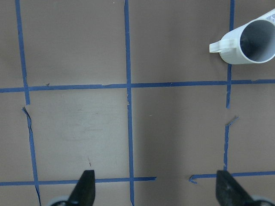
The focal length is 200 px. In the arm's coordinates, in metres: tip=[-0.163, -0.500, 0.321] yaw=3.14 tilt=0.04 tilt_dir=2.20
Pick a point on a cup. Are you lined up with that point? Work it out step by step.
Cup: pixel (249, 42)
Spot straight below the gripper: (140, 108)
Error right in the image ≈ 0.252 m
Error up in the image ≈ 0.153 m
Image right, in the arm's axes = (cos(yaw), sin(yaw)) = (cos(3.14), sin(3.14)) = (-1.000, 0.002)
Image up, in the arm's axes = (-sin(yaw), cos(yaw)) = (-0.002, -1.000)
Move = error right * image right + error up * image up = 0.252 * (-1.000, 0.002) + 0.153 * (-0.002, -1.000) = (-0.252, -0.152) m
Target = tip + move = (-0.163, -0.500) + (-0.252, -0.152) = (-0.415, -0.652) m
Length of the move = sqrt((-0.252)^2 + (-0.152)^2) = 0.294 m
Lined up (within 0.02 m)? 0.294 >= 0.02, so no
